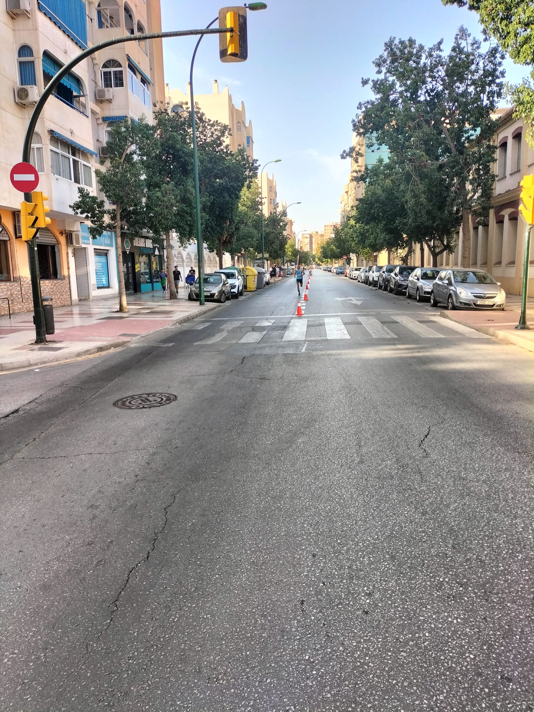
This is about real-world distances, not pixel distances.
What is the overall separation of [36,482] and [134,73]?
104 ft

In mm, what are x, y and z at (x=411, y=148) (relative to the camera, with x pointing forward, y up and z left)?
(25500, 9931, -6930)

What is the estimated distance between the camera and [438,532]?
344cm

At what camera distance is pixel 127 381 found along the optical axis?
867 centimetres

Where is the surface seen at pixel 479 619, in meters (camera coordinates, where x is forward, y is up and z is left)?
(2.58, -1.28, -1.03)

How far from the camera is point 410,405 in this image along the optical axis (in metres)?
6.48

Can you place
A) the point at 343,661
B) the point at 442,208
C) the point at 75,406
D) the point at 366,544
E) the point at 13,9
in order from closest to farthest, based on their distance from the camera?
the point at 343,661 < the point at 366,544 < the point at 75,406 < the point at 13,9 < the point at 442,208

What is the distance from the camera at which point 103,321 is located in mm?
17641

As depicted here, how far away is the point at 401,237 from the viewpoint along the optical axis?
1556 inches

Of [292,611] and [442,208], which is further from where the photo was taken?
[442,208]

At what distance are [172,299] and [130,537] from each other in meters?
24.9

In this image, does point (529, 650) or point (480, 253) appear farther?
point (480, 253)

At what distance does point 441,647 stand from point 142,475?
9.33 feet

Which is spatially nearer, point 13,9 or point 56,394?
point 56,394

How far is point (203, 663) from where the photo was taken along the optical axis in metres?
2.36

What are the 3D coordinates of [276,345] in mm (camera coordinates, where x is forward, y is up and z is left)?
(11633, 237, -214)

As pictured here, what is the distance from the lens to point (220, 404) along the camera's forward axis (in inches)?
269

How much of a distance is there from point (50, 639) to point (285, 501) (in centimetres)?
185

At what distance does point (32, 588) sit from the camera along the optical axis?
296 cm

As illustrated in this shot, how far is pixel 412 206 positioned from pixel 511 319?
1266 cm

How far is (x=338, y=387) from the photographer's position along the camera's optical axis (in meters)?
7.45

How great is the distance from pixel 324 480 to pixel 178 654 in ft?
6.90

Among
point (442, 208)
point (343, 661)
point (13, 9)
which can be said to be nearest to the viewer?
point (343, 661)
